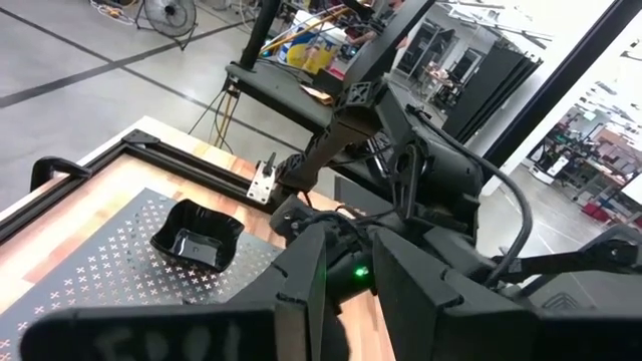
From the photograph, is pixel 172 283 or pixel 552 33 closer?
pixel 172 283

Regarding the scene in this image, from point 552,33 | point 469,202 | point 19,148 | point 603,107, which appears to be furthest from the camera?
point 603,107

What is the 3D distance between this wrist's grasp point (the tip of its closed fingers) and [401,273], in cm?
3.3

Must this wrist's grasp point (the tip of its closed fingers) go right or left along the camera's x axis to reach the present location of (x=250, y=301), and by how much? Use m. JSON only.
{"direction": "left", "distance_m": 0.023}

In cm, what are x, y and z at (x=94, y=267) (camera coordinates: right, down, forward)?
(-23.6, 8.6, 33.1)

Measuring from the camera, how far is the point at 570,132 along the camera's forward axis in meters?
4.878

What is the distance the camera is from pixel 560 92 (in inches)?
23.65

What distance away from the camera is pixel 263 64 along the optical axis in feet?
3.931

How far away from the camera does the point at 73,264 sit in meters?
0.323

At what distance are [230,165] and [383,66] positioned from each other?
0.537 m

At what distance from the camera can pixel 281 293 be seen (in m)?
0.062

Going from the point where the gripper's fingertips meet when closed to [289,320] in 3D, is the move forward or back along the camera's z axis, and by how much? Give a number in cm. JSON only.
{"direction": "back", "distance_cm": 6.6}

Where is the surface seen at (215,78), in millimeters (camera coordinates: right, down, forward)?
(-1164, -1122, 3468)

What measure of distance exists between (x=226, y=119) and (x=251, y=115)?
1868mm

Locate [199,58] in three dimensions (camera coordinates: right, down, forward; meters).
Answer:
(-1.423, -1.424, 3.686)

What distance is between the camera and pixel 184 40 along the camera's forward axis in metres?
3.868

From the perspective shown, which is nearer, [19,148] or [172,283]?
[172,283]

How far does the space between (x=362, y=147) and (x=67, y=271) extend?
3.183 feet

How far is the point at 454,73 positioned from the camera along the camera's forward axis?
15.567 ft

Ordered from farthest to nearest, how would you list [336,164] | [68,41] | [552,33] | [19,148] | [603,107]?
1. [603,107]
2. [552,33]
3. [68,41]
4. [19,148]
5. [336,164]

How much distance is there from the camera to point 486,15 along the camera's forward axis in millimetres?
4271

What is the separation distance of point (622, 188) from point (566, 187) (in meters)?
0.645

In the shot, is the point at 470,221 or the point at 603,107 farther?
the point at 603,107

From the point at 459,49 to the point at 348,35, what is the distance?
3.963 m

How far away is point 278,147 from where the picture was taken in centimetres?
293.9

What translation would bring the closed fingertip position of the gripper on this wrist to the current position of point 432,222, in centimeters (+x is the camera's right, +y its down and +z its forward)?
(8.0, 1.3, 16.0)

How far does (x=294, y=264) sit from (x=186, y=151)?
2.657 feet
